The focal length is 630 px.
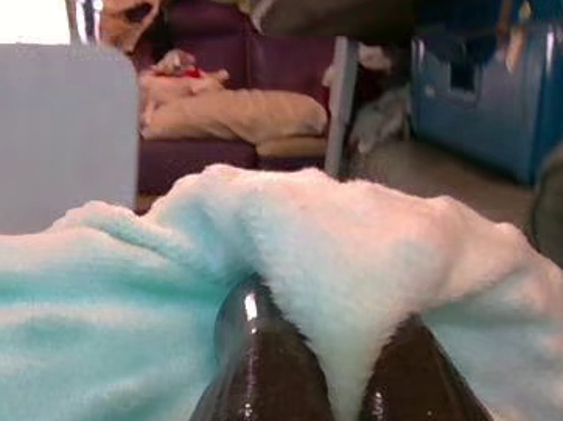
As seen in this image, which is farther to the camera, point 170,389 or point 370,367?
point 170,389

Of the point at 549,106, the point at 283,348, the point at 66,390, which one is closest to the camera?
the point at 283,348

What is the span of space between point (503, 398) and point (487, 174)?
825 millimetres

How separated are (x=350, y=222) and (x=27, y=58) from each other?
43.0 cm

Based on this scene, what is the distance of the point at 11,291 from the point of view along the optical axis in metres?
0.11

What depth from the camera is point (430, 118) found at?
1149 millimetres

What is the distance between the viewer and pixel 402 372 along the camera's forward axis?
6.8cm

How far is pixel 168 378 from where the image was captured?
102 millimetres

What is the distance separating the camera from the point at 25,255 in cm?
11.3

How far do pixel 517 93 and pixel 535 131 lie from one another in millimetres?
68

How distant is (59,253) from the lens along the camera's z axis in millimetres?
112

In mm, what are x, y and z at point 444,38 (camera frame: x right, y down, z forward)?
(262, -276, 1046)

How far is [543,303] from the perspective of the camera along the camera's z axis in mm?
116

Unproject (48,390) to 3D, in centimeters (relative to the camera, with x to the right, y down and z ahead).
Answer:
(-3.7, 2.9, 9.7)

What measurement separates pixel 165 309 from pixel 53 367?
20 millimetres

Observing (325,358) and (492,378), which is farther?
(492,378)

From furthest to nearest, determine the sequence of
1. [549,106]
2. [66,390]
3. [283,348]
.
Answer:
[549,106] > [66,390] > [283,348]

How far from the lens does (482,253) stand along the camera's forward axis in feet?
0.34

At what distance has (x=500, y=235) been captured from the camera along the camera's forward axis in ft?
0.37

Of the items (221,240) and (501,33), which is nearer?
(221,240)

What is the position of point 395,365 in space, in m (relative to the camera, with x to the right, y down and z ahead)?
(0.012, 0.017, 0.068)

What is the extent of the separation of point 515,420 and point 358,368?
0.218ft

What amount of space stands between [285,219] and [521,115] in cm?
77.7
